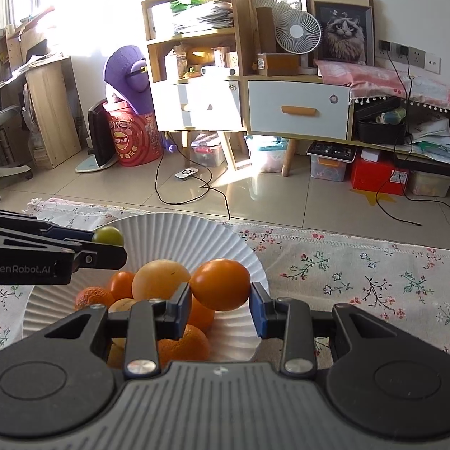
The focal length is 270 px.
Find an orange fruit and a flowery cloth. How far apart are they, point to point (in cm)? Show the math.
Orange fruit: pixel (220, 282), depth ~ 13.9 cm
Flowery cloth: pixel (340, 264), depth ~ 25.0 cm
Gap in the image plane ~ 12.2 cm
Depth gap = 25.0 - 13.9 = 11.1 cm
Straight-line distance = sqrt(gap in the image plane**2 + depth gap**2) = sqrt(12.2**2 + 11.1**2) = 16.5 cm
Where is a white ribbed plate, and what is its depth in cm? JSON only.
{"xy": [188, 240], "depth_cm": 26.3}
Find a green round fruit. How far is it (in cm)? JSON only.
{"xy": [107, 235], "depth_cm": 19.4}
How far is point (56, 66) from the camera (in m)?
1.281
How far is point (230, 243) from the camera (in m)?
0.247
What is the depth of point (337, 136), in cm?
86.1
